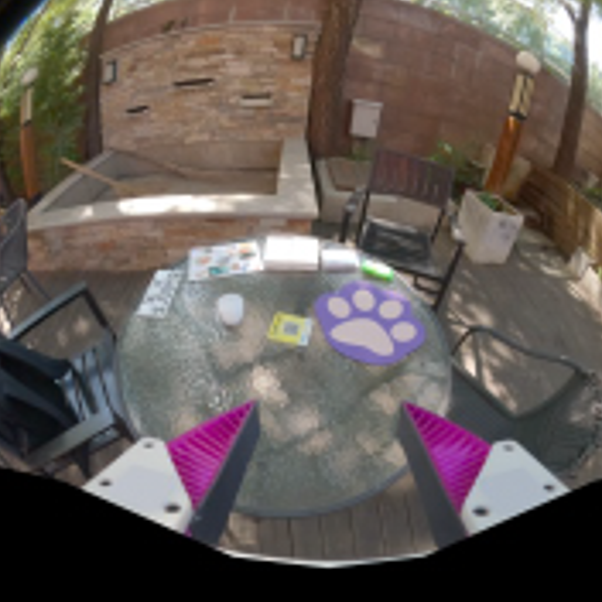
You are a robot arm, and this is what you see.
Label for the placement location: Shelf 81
Seen from the camera, which is farther off, point (x=518, y=237) or the pale cup at (x=230, y=306)? Reply in plain English.
My answer is point (x=518, y=237).
what depth is the purple mat at (x=374, y=326) at
Measure in cm. Reply in plain English.
Depth: 69cm.
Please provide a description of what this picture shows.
The picture shows an outdoor patio with a round glass-topped table holding a purple paw-shaped mat and several small items, surrounded by chairs, with two gripper jaws in the foreground.
Where along the depth axis is the table at (x=203, y=377), counting from the camera (cm)? Reply in plain English.
It's about 57cm away.
How far is the brick wall at (x=237, y=70) away from the purple mat at (x=374, y=326) (cm)? Reply in plain English.
I get 313cm.
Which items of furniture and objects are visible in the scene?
Table, chairs, paw-shaped mat, papers, yellow card, gripper jaws
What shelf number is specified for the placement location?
The specified placement location is shelf 81.
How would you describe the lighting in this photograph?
Dappled natural daylight
